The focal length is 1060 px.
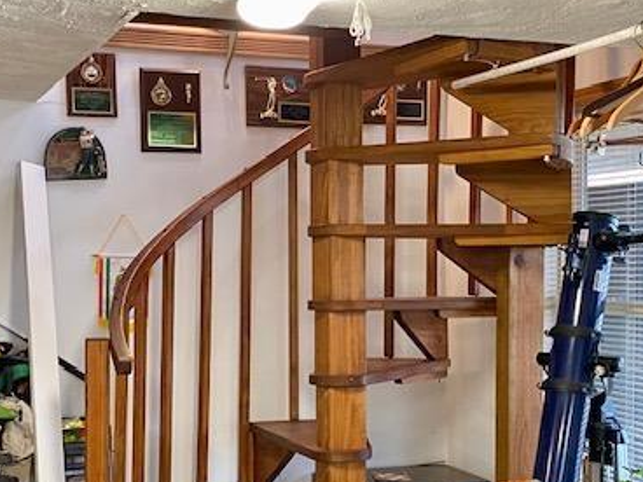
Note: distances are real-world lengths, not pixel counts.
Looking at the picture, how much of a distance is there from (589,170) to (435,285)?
0.72m

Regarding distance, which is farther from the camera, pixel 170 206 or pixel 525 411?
pixel 170 206

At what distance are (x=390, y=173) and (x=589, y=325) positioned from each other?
4.18 feet

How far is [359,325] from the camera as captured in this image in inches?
128

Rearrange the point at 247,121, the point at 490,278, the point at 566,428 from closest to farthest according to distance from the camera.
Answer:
the point at 566,428 → the point at 490,278 → the point at 247,121

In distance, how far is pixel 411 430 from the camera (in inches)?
171

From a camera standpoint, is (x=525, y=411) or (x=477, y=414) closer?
(x=525, y=411)

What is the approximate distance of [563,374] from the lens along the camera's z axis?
9.64 ft

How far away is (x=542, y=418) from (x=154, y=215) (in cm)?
168

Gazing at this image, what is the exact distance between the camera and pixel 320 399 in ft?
10.7

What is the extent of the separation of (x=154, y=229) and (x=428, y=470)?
4.74 feet

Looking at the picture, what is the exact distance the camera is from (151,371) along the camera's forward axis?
3910mm

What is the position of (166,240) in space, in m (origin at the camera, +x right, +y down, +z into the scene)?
(-0.53, 0.00, 3.58)

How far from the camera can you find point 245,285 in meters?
3.97

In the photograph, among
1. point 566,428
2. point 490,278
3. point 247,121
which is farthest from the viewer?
point 247,121

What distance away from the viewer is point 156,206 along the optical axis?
3.96 m

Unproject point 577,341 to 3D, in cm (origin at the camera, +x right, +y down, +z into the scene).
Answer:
(71, 28, 293)

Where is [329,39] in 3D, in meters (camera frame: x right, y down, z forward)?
(0.03, -0.69, 3.68)

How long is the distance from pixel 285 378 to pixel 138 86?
1245mm

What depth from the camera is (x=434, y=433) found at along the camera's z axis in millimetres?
4375

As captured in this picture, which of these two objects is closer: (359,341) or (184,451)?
(359,341)

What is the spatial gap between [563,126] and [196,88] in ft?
5.14

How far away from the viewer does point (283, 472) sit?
164 inches
